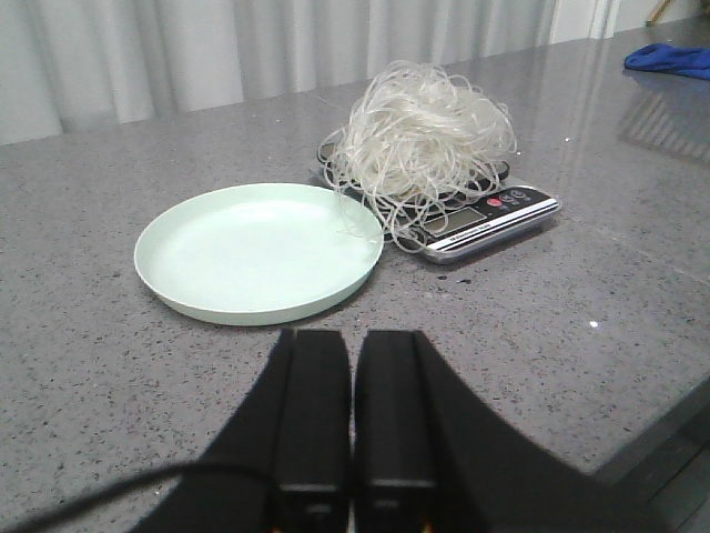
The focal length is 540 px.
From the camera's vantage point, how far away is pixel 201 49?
0.72 m

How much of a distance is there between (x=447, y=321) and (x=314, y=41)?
58.1cm

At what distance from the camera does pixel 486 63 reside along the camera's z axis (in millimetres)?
959

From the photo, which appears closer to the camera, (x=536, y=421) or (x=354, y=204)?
(x=536, y=421)

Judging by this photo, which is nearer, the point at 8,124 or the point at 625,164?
the point at 625,164

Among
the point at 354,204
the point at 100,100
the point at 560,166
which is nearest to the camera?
the point at 354,204

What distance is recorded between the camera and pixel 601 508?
63 millimetres

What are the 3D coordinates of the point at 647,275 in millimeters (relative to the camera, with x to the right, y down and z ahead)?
(214, 25, 404)

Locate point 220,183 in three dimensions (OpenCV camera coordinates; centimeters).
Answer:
(-13.6, -5.8, 54.5)

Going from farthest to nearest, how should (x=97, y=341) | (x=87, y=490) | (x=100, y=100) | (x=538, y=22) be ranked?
(x=538, y=22), (x=100, y=100), (x=97, y=341), (x=87, y=490)

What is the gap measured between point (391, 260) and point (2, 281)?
0.940 feet

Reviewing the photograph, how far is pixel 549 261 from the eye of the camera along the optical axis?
42.0cm

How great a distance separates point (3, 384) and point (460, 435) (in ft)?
1.07

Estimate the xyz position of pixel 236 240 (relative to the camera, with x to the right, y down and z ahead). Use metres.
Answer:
(-0.097, -0.001, 0.442)

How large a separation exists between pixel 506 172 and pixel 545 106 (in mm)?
325

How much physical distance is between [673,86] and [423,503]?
939 millimetres

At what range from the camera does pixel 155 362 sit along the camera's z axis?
329 mm

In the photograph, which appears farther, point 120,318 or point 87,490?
point 120,318

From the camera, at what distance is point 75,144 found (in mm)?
637

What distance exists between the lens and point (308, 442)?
80mm

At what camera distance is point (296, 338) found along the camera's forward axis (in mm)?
109

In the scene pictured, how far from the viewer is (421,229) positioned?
421 millimetres

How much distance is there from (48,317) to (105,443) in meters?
0.13
